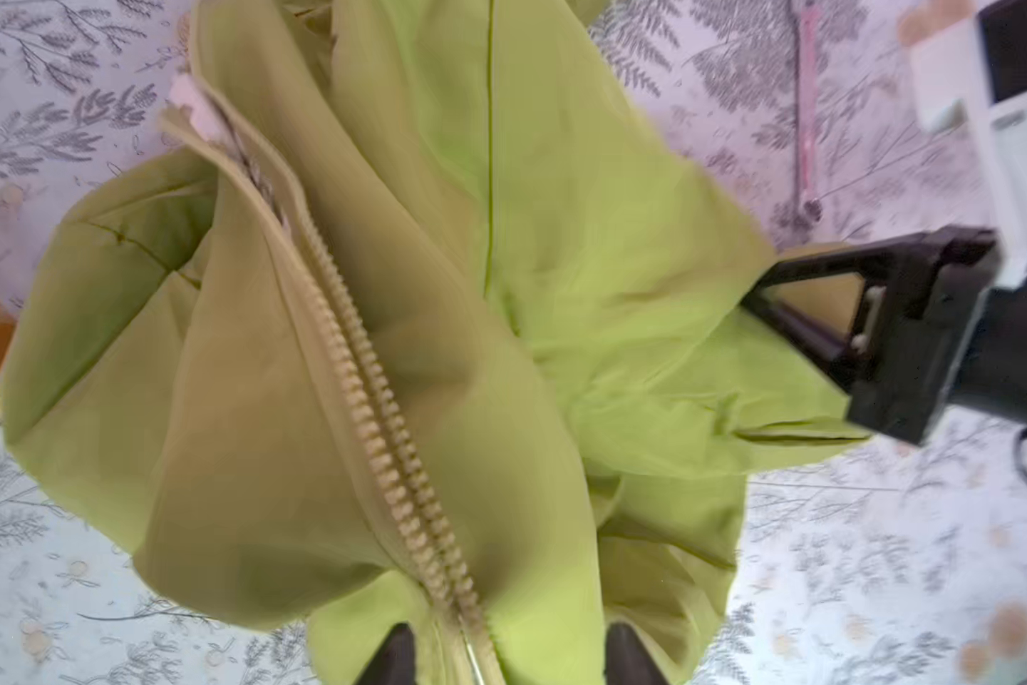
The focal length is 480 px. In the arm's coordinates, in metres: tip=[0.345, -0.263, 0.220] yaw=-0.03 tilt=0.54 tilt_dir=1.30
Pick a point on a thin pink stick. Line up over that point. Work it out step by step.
Thin pink stick: pixel (808, 96)
Where the gripper would land: (460, 482)
Offset right in the image: about 0.254 m
Offset up in the image: about 0.258 m
Image right, in the arm's axes = (cos(yaw), sin(yaw)) = (cos(-0.03), sin(-0.03)) = (1.000, -0.030)
Image up, in the arm's axes = (-sin(yaw), cos(yaw)) = (0.030, 1.000)
Move = offset right * image right + offset up * image up = 0.254 * (1.000, -0.030) + 0.258 * (0.030, 1.000) = (0.262, 0.250) m
Goal = tip + move = (0.345, -0.263) + (0.262, 0.250) = (0.607, -0.013) m
Length of the move = sqrt(0.262^2 + 0.250^2) = 0.362 m
Lined up before moving (within 0.02 m)? 0.362 >= 0.02, so no
